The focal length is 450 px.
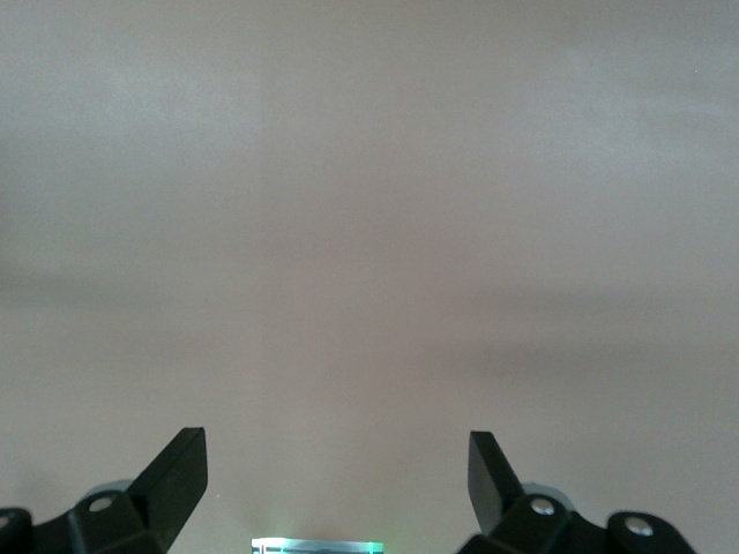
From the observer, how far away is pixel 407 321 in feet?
1.919

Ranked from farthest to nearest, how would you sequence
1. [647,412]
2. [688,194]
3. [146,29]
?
[647,412], [688,194], [146,29]

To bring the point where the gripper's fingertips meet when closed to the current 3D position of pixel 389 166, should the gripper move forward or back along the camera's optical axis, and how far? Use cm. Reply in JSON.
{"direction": "forward", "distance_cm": 37.9}

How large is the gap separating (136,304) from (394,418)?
0.375m

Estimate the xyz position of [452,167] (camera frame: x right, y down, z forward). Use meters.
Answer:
(0.097, -0.135, 0.543)

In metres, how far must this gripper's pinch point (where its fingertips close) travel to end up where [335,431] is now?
0.482

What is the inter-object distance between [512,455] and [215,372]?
1.403 ft

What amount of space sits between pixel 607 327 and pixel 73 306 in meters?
0.704

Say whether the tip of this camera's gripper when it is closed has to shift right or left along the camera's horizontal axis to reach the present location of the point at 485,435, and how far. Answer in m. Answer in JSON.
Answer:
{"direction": "right", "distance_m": 0.045}

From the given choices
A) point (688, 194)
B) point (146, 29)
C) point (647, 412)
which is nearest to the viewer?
point (146, 29)

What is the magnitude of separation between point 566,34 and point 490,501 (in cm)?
55.2

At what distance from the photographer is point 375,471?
0.633 meters

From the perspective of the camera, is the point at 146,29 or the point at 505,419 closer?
the point at 146,29

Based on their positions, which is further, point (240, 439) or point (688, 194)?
point (240, 439)

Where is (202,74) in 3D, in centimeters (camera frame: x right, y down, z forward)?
(-19.9, -24.0, 52.0)

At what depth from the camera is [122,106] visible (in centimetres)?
52.8

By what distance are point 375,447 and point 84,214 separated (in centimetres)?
48.9

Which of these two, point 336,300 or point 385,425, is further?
point 385,425

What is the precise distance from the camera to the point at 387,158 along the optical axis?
21.29 inches

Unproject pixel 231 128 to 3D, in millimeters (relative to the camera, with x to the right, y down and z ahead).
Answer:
(-169, -180, 533)

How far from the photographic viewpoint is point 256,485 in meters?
0.639

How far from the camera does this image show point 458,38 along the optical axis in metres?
0.511

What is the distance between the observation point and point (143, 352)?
0.595m

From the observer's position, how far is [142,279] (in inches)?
22.57

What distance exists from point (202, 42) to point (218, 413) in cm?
47.2

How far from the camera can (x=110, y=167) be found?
0.543 metres

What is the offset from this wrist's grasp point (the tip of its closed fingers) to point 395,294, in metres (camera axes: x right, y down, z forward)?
(0.040, -0.039, 0.413)
